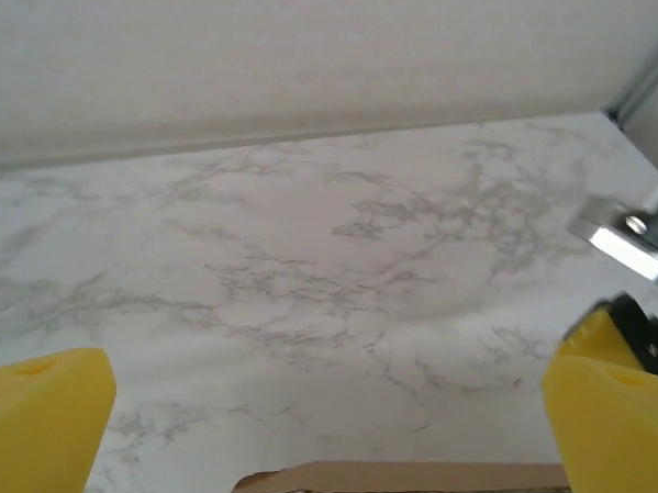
<question>what is distance of the spot at pixel (x=92, y=289) to the camera
[millimetres] Answer in JSON.</question>
<answer>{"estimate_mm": 447}</answer>
<question>Which is the closer of the two, the spot at pixel (x=626, y=347) or the spot at pixel (x=594, y=276)? Answer in JSON.</question>
<answer>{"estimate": "spot at pixel (x=626, y=347)"}</answer>
<question>which one closer to camera, the spot at pixel (x=309, y=400) or the spot at pixel (x=316, y=189)? Answer in JSON.</question>
<answer>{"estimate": "spot at pixel (x=309, y=400)"}</answer>
<question>How much distance separates the camera from the spot at pixel (x=430, y=458) (millimetres)? Answer in JSON.</question>
<answer>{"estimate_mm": 394}</answer>
<question>Work out how far the spot at pixel (x=247, y=85) is from the camera's viewpoint. [millimetres] Answer in JSON.</question>
<answer>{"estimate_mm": 551}</answer>
